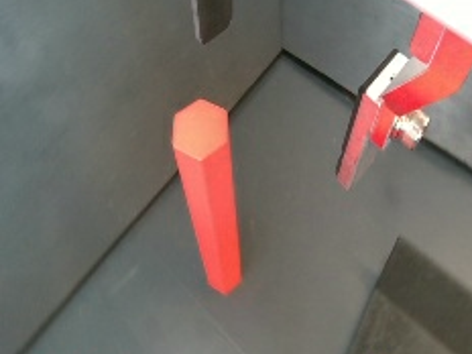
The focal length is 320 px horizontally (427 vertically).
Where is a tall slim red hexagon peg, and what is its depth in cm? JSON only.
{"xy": [202, 145], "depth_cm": 16.7}
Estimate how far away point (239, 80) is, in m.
0.379
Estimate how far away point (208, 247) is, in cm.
22.9
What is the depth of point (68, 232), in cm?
27.5
